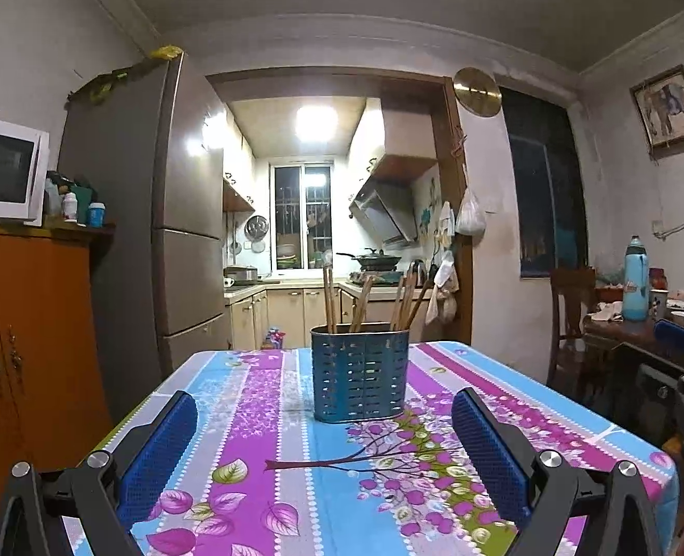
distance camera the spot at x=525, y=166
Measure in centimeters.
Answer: It's roughly 179.6 centimeters from the lens.
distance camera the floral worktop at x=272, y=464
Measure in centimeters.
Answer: It's roughly 33.3 centimeters from the lens.
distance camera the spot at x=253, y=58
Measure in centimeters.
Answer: It's roughly 153.5 centimeters from the lens.
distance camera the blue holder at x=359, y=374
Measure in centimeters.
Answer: It's roughly 44.7 centimeters from the lens.
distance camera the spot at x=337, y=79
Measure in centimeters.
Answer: It's roughly 163.2 centimeters from the lens.
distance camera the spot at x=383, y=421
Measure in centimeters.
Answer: It's roughly 45.0 centimeters from the lens.
